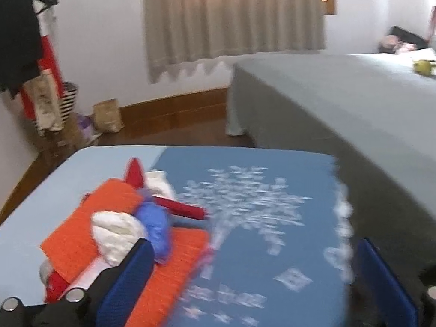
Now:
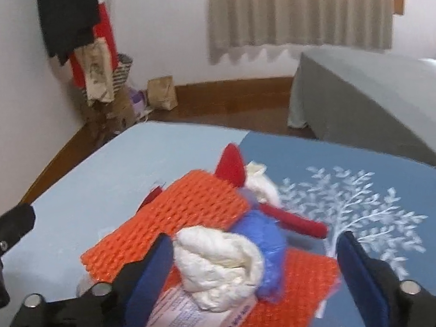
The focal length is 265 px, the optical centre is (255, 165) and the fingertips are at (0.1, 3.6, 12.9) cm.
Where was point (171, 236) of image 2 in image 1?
[90, 219]
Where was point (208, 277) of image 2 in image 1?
[109, 240]
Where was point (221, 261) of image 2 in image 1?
[116, 230]
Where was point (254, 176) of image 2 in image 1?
[153, 179]
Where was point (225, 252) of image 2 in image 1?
[116, 223]
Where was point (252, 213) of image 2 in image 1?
[146, 203]
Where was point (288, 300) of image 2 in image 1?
[174, 263]
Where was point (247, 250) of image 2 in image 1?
[129, 221]
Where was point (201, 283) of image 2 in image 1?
[106, 245]
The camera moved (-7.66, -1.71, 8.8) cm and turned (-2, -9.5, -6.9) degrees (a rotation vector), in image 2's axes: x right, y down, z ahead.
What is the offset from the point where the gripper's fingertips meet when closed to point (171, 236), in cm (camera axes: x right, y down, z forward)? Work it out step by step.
Match in image 1: (90, 219)
Lens distortion: too large to triangulate
Estimated depth ~ 17.9 cm
Right of the camera ~ -6.0 cm
Down from the camera ~ 5.1 cm
From the fingertips = (right, down, depth) - fingertips = (-6.0, 5.1, 17.9) - (0.1, 3.6, 12.9) = (-6.1, 1.5, 5.0) cm
Is that point where the fingertips would close? no
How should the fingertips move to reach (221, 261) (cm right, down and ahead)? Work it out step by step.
Match in image 1: (116, 230)
Lens distortion: too large to triangulate
Estimated depth ~ 14.2 cm
Right of the camera ~ -2.0 cm
Down from the camera ~ 5.5 cm
From the fingertips = (right, down, depth) - fingertips = (-2.0, 5.5, 14.2) - (0.1, 3.6, 12.9) = (-2.1, 1.9, 1.3) cm
Is that point where the fingertips would close? no
